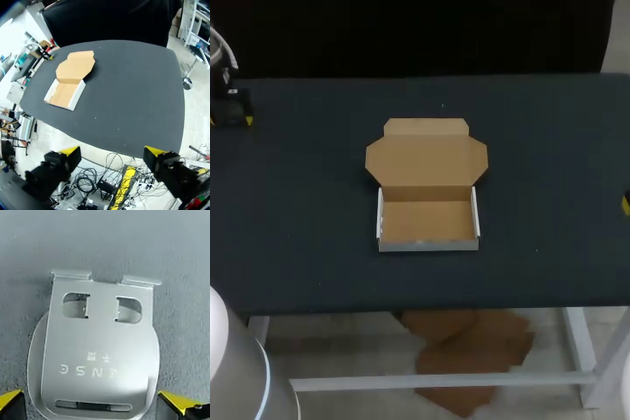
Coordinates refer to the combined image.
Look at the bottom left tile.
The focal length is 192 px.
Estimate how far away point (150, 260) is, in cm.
12.9
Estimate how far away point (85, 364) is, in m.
0.100
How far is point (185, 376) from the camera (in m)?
0.118
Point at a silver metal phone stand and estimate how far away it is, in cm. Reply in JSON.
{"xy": [92, 363], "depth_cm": 10.0}
